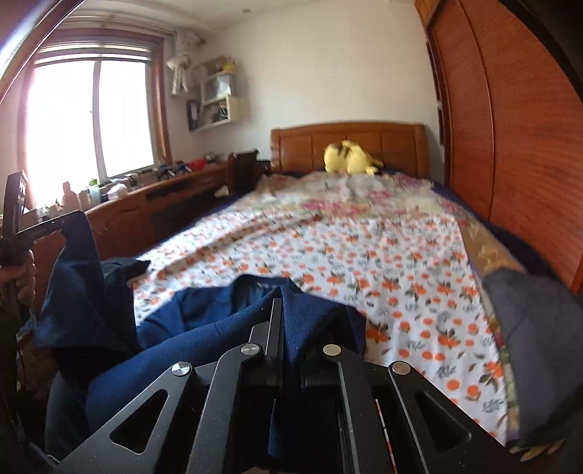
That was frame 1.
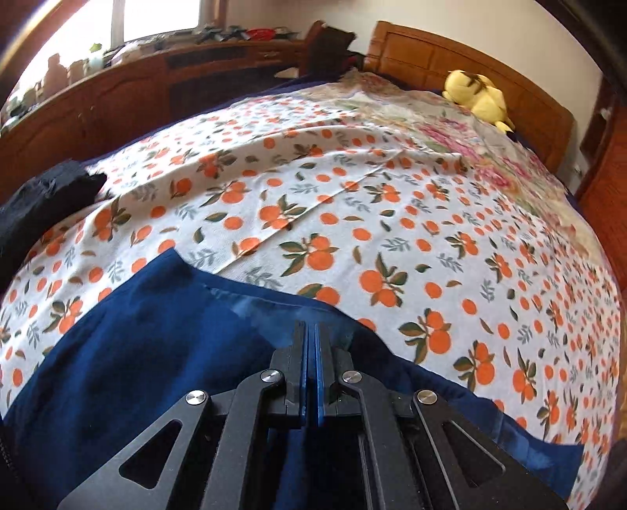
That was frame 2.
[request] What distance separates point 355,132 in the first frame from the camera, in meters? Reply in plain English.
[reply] Point 355,132 in the first frame sits 1.68 m from the camera.
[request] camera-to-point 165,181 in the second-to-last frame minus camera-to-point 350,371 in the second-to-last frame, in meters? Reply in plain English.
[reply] The distance from the camera to point 165,181 in the second-to-last frame exceeds that to point 350,371 in the second-to-last frame by 1.39 m.
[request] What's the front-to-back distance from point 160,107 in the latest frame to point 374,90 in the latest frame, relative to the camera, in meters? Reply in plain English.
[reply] Behind point 160,107 in the latest frame, at a greater camera distance, sits point 374,90 in the latest frame, by 0.16 m.
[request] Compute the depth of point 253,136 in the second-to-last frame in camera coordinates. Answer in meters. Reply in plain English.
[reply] The distance from the camera to point 253,136 in the second-to-last frame comes out to 2.08 m.
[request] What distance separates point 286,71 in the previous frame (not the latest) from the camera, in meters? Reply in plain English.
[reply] The camera is separated from point 286,71 in the previous frame (not the latest) by 1.69 m.
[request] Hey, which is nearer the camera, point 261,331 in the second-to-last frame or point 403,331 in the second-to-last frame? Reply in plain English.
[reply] Between point 403,331 in the second-to-last frame and point 261,331 in the second-to-last frame, the nearer to the camera turns out to be point 261,331 in the second-to-last frame.
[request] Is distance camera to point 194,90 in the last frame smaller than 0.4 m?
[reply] No.
